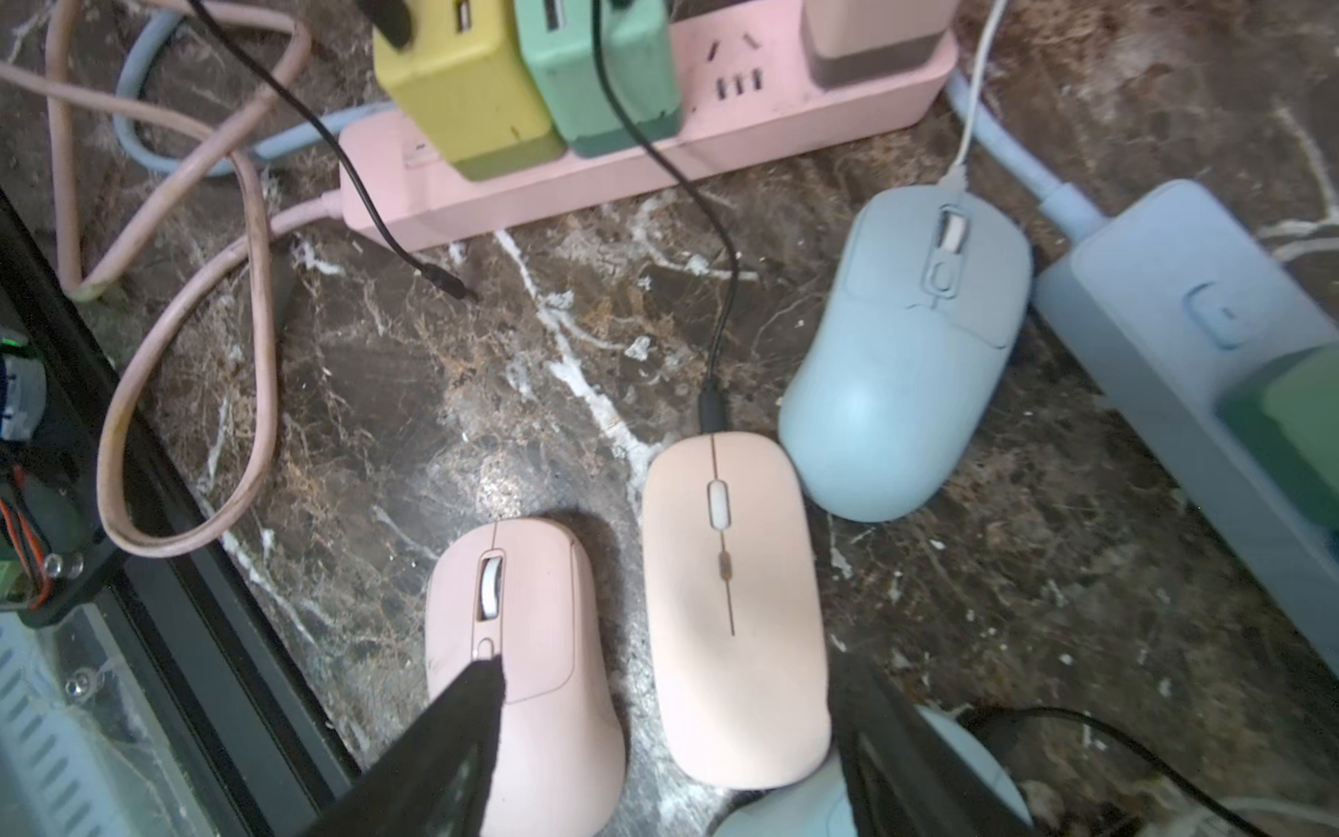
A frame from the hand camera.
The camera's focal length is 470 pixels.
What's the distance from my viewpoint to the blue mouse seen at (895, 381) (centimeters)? It's roughly 14.1 cm from the lens.
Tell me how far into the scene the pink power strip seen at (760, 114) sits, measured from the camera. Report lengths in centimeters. 16.3 cm, roughly.
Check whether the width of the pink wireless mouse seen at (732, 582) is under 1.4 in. no
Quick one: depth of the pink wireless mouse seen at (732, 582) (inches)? 5.9 in from the camera.
